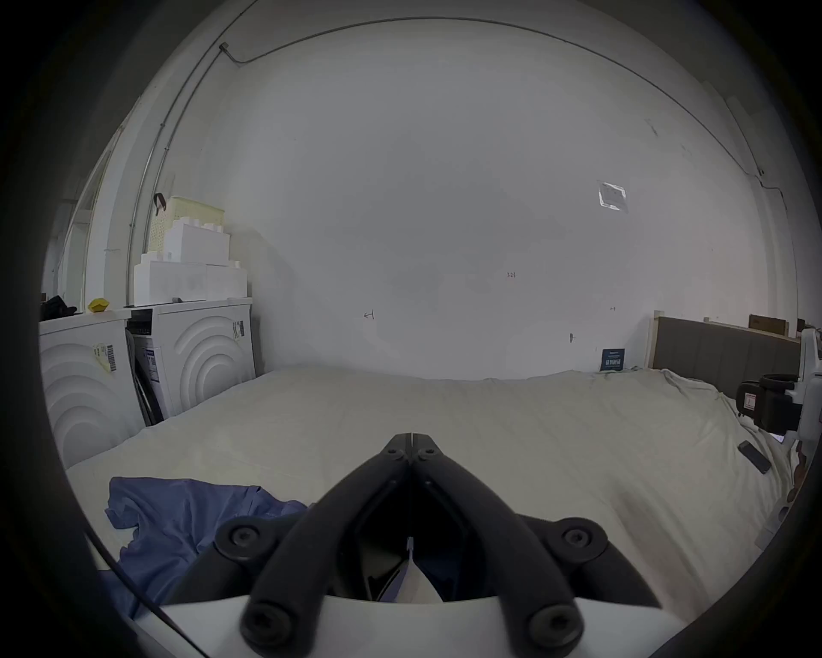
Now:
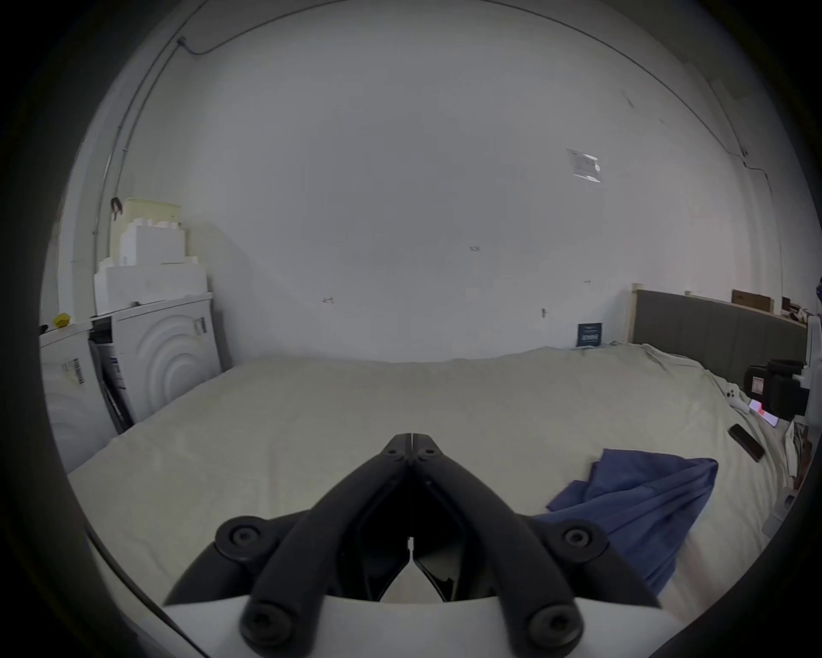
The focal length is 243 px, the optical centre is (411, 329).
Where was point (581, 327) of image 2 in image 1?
[605, 352]
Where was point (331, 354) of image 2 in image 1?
[367, 367]
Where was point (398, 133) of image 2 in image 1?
[441, 160]
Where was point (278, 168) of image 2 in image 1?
[324, 184]
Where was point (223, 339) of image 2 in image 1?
[258, 344]
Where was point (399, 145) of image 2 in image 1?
[442, 172]
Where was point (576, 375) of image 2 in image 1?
[600, 396]
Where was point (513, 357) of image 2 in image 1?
[541, 379]
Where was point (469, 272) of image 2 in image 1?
[504, 296]
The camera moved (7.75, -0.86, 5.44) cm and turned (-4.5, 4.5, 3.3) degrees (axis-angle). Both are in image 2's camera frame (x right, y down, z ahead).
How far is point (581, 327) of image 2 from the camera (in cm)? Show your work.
Same point in image 1: (605, 352)
Lens distortion: too large to triangulate
Depth ≈ 104.8 cm
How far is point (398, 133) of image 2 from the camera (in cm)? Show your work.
Same point in image 1: (441, 160)
Lens distortion: too large to triangulate
Depth ≈ 85.4 cm
